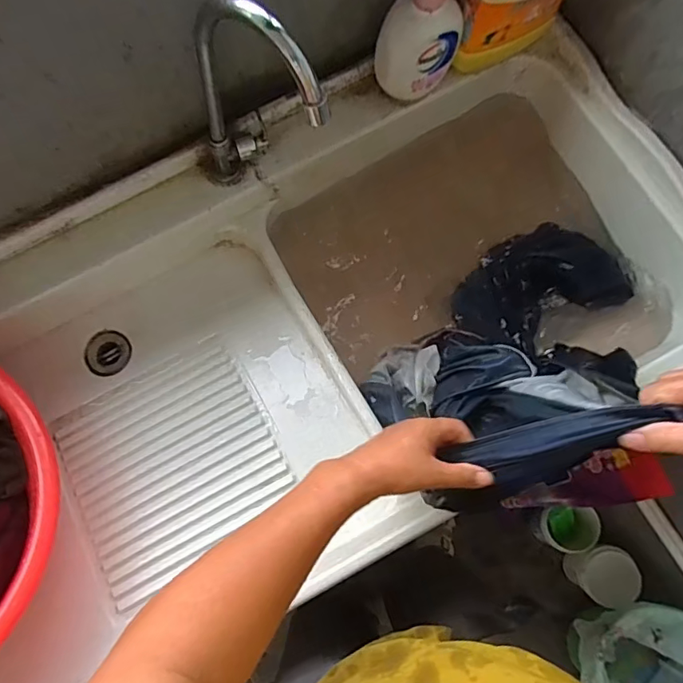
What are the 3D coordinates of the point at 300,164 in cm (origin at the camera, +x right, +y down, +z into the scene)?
(-5.9, -23.1, 69.8)

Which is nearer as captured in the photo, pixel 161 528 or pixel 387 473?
pixel 387 473

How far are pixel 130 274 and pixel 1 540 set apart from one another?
0.36 meters

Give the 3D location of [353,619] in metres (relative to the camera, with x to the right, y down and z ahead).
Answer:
(0.025, 0.611, 1.038)

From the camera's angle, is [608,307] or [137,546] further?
[608,307]

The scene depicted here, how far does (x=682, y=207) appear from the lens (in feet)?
2.25

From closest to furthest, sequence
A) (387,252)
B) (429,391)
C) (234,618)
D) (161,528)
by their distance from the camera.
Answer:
(234,618), (161,528), (429,391), (387,252)

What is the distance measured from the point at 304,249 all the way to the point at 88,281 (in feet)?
0.99

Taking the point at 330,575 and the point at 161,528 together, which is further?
the point at 161,528

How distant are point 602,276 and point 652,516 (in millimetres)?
589

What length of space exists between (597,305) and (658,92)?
0.26m

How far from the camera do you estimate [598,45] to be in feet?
2.35

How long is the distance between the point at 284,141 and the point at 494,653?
0.62 metres

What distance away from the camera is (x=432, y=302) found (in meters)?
0.75

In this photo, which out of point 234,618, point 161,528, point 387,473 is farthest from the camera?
point 161,528

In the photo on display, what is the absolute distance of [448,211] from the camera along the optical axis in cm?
80.0

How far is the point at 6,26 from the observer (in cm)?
43.2

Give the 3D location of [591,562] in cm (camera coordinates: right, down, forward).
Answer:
(57.5, 51.8, 116.2)

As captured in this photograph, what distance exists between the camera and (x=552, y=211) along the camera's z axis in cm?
78.4

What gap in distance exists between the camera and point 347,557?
0.54m

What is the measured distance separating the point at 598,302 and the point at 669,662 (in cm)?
88.2

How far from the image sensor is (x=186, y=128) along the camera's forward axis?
64.4 centimetres

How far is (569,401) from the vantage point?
54.8cm
